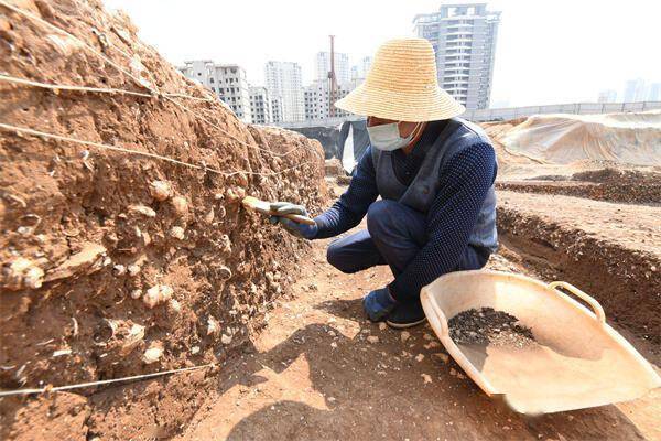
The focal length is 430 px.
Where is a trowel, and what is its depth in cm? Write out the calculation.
Pixel: (270, 212)
Opposite edges: (241, 201), (314, 224)
Apparent size = √((314 − 241)² + (224 − 201)²) = 77 px
Real size ≈ 21.2 cm
Depth = focal length × real size / apparent size = 430 × 21.2 / 77 = 118.4 cm
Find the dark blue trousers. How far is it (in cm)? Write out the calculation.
Pixel: (391, 241)
Opposite edges: (331, 243), (488, 253)
Apparent size = √((488 − 331)² + (253 − 243)²) = 157 px
Real size ≈ 48.5 cm
Depth = focal length × real size / apparent size = 430 × 48.5 / 157 = 132.8 cm
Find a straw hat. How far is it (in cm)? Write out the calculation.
Pixel: (402, 85)
Opposite edges: (335, 103), (463, 106)
Apparent size = √((463 − 335)² + (106 − 103)²) = 128 px
Real size ≈ 34.5 cm
Depth = focal length × real size / apparent size = 430 × 34.5 / 128 = 115.9 cm
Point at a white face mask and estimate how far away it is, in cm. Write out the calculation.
Pixel: (388, 137)
Opposite edges: (369, 136), (412, 137)
Apparent size = √((412 − 369)² + (137 − 136)²) = 43 px
Real size ≈ 12.1 cm
Depth = focal length × real size / apparent size = 430 × 12.1 / 43 = 121.0 cm
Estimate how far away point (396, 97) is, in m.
1.141
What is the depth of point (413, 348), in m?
1.258
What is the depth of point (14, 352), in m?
0.691
